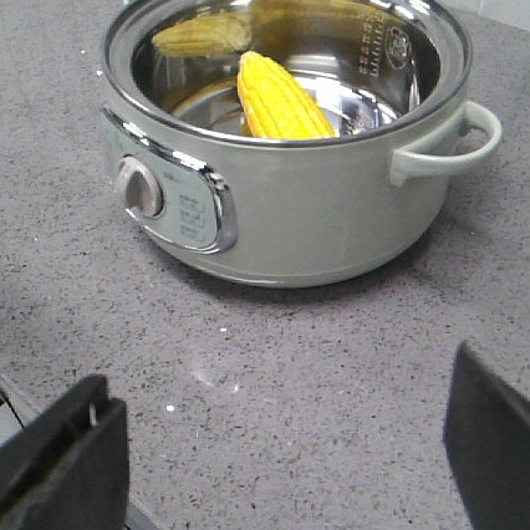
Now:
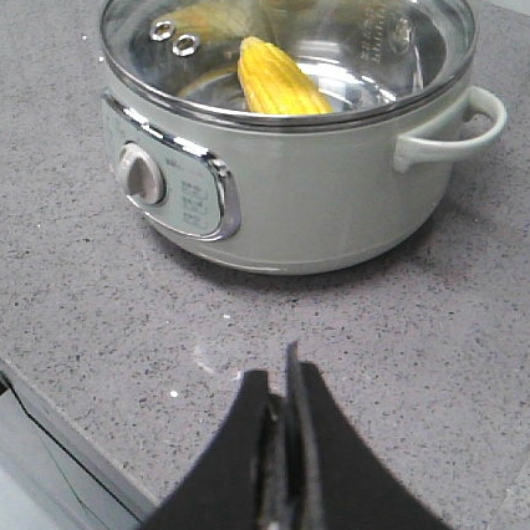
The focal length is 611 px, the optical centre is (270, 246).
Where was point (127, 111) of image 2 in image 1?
[126, 125]
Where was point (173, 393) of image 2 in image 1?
[169, 408]
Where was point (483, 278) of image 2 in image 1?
[479, 291]
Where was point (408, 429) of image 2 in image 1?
[405, 444]
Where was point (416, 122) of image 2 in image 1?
[412, 137]
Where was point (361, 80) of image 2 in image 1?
[358, 94]
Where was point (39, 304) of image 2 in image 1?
[35, 318]
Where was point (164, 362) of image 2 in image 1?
[161, 376]
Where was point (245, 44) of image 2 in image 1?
[244, 59]
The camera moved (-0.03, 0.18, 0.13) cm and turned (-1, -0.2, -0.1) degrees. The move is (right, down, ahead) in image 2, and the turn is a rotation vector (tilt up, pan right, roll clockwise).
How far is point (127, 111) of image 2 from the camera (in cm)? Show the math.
Same point in image 1: (126, 125)
Lens distortion: small
With the camera's turn undone = (126, 125) rotated by (1, 0.2, 0.1) degrees = (128, 114)
Shift in y = 114 - 111 = 3 px, too small to triangulate
Estimated depth ≈ 36.2 cm
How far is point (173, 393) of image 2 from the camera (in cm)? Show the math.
Same point in image 1: (169, 408)
Lens distortion: small
With the camera's turn undone = (169, 408) rotated by (1, 0.2, 0.1) degrees = (171, 396)
Shift in y = 396 - 393 = 3 px, too small to triangulate
Estimated depth ≈ 36.5 cm
